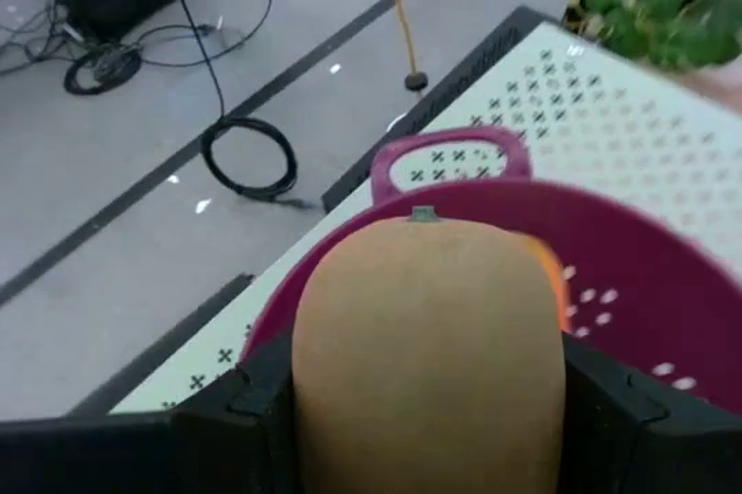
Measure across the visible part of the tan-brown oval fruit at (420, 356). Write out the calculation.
Real size ≈ 4.7 cm
Edge pixels: (293, 356), (562, 356)
Size in the image = 562 − 293 = 269 px
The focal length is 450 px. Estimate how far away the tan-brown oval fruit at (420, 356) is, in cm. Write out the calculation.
Depth = focal length × real size ÷ size in the image = 450 × 4.7 ÷ 269 = 7.9 cm
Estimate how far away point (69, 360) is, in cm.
127.6
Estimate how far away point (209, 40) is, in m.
1.828
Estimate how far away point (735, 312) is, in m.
0.129
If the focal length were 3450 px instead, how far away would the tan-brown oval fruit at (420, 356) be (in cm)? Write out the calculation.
Depth = focal length × real size ÷ size in the image = 3450 × 4.7 ÷ 269 = 60.3 cm
